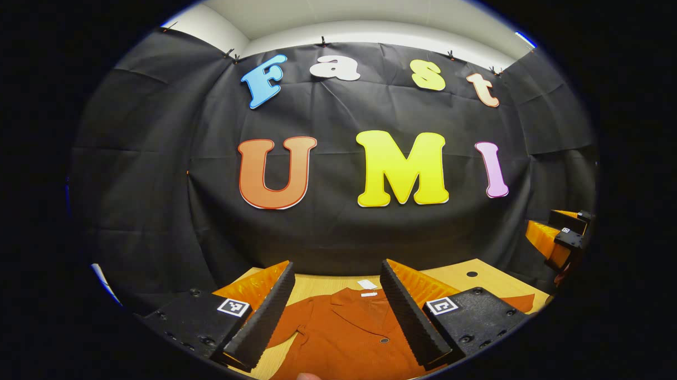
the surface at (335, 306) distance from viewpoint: 426 mm.
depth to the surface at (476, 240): 573 mm.
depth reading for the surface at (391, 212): 574 mm.
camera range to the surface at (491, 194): 537 mm.
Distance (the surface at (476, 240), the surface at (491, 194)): 232 mm.
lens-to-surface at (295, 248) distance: 604 mm.
